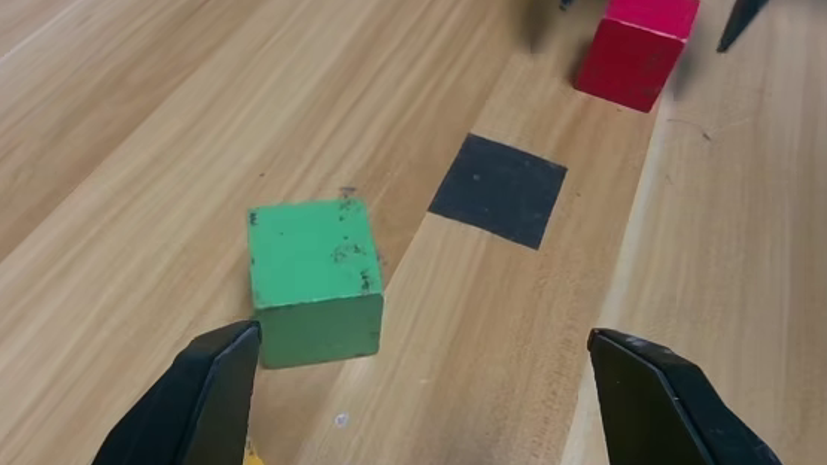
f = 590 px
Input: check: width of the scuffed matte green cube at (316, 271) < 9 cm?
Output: Yes.
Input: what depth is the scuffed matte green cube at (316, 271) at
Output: 18.4 cm.
